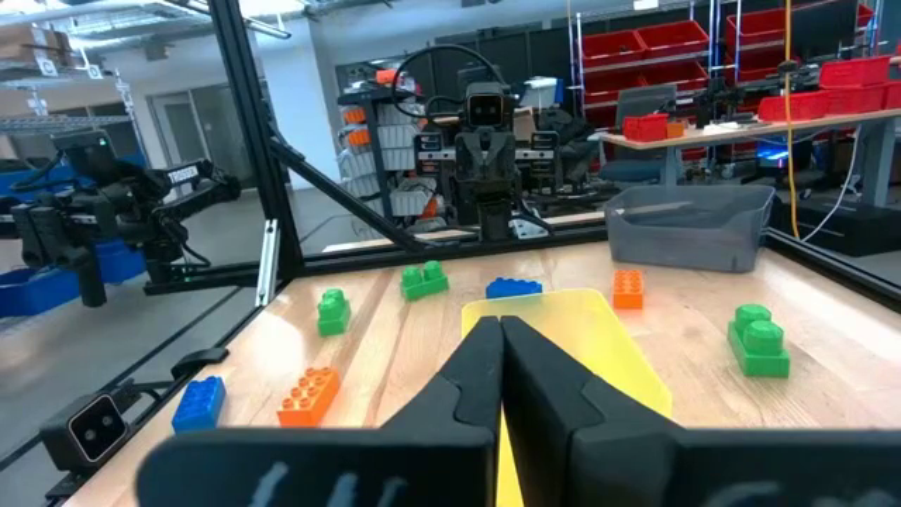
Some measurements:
1. If you widened the canvas to add room next to the blue block at x=199, y=410 on the side away from the green two-stud block at x=755, y=335, which edge would you extend, right or left?
[A] right
[B] left
B
2. If I crop the image to keep only what lies right of the gripper, will the blue block at x=199, y=410 still be in the crop?
[A] yes
[B] no
B
3. Suppose the green two-stud block at x=755, y=335 is slid to the left in the camera's view while the gripper stays still. Relative to the gripper, is the green two-stud block at x=755, y=335 moving toward it or away from it?
[A] toward it
[B] away from it
A
